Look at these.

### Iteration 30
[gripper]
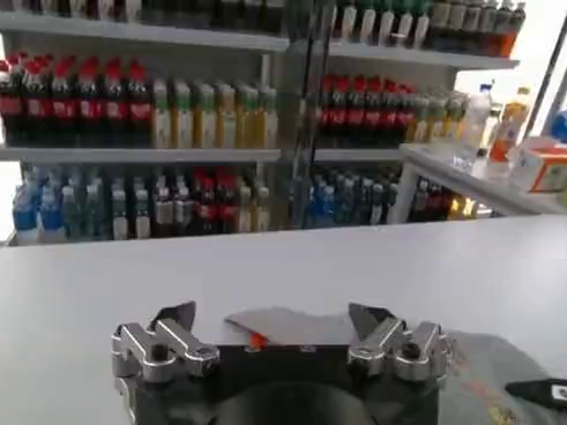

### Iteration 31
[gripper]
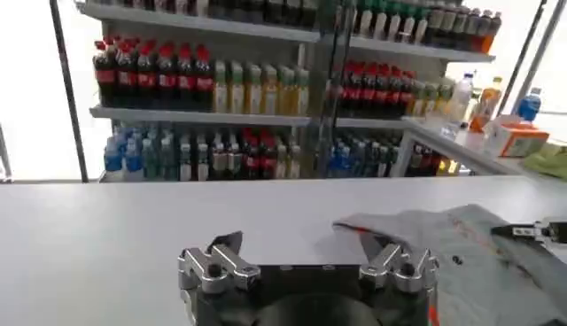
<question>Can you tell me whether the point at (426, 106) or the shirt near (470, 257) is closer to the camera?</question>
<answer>The shirt near (470, 257) is closest.</answer>
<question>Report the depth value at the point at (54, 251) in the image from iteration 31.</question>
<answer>Close to 345 millimeters.</answer>
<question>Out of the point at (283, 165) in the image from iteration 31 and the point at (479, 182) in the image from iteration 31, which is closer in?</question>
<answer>the point at (479, 182) in the image from iteration 31</answer>
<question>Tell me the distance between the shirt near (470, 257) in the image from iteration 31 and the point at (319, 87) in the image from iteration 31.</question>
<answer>I get 986 millimeters.</answer>
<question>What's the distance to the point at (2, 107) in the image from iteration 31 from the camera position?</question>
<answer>1573 millimeters or so.</answer>
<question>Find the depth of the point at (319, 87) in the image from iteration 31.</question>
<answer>It's 1254 millimeters away.</answer>
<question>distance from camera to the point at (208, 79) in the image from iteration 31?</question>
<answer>It's roughly 1179 millimeters from the lens.</answer>
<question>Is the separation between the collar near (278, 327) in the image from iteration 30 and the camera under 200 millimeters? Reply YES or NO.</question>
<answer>NO</answer>
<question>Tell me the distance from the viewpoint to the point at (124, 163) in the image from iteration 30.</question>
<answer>Its depth is about 1385 millimeters.</answer>
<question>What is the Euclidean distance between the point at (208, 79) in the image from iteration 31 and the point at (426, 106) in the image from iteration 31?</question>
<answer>Around 1082 millimeters.</answer>
